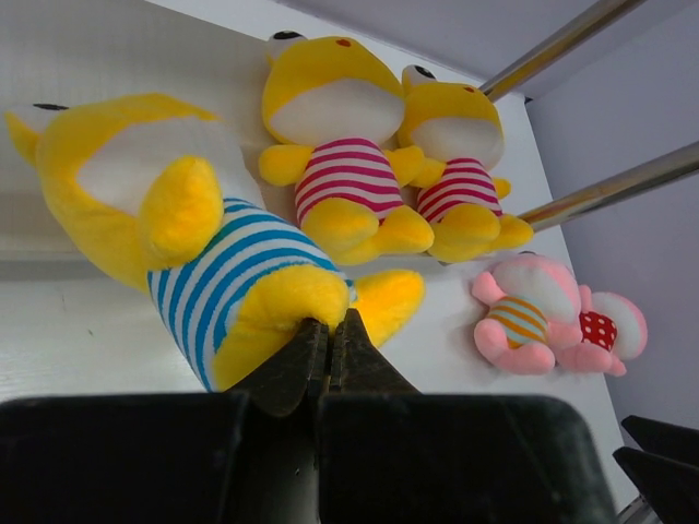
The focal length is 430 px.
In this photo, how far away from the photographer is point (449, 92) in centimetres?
39.2

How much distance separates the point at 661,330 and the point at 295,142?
66.9 centimetres

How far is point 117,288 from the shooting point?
309 millimetres

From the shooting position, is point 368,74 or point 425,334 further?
point 425,334

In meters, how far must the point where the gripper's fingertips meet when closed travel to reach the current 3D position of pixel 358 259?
0.174

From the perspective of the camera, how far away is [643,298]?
0.687 m

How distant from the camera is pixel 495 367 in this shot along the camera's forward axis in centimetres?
53.8

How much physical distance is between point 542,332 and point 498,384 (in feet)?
0.289

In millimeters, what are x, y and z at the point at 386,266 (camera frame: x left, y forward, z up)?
(-37, 473, 1)

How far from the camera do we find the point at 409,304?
0.179 metres

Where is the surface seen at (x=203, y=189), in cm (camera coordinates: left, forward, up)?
(5.1, 14.5, 2.7)

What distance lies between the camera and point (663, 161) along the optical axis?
0.337 metres

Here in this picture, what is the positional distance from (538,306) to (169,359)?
412mm

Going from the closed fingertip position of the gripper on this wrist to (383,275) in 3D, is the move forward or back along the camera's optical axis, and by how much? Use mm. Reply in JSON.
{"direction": "forward", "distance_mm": 33}

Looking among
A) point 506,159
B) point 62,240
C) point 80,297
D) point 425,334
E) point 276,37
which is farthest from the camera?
point 506,159

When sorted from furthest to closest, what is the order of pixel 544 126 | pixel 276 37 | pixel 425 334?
1. pixel 544 126
2. pixel 425 334
3. pixel 276 37

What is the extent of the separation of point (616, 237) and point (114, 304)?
0.746m

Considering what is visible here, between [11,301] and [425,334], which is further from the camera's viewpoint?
[425,334]

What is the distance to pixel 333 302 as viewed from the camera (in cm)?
12.9

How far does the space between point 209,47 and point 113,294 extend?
0.204 meters

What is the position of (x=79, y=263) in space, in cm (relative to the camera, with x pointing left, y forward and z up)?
(19.2, 29.8, 0.3)

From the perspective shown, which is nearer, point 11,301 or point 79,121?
point 79,121

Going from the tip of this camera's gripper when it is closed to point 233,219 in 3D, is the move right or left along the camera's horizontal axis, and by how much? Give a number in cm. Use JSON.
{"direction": "left", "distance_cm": 3.7}

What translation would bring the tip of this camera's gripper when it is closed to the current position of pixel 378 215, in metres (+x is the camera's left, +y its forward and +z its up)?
(-0.024, 0.156, 0.054)

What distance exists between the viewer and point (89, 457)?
3.1cm

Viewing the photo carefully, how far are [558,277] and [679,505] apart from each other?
28.3cm

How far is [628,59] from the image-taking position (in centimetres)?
69.6
